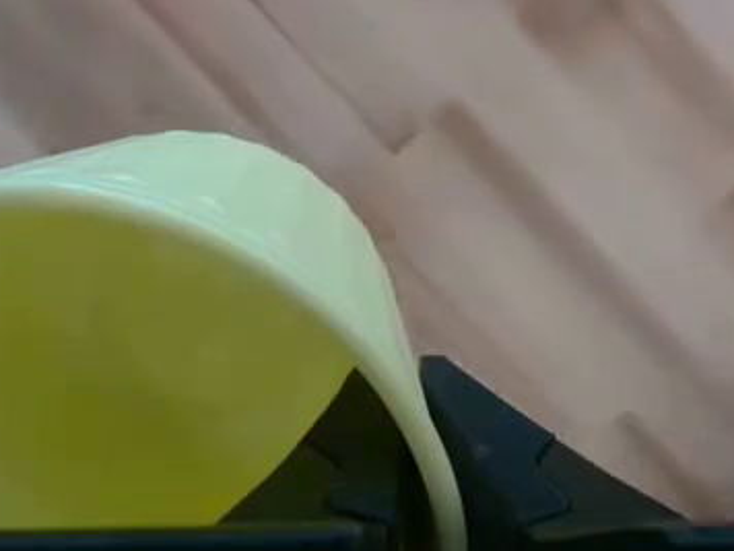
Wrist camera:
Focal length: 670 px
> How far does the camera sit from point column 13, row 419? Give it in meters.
Around 0.124 meters.
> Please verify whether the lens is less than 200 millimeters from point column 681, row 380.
No.
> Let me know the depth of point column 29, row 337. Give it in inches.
Around 4.9 inches.
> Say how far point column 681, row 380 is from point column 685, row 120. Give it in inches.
Around 5.4 inches.
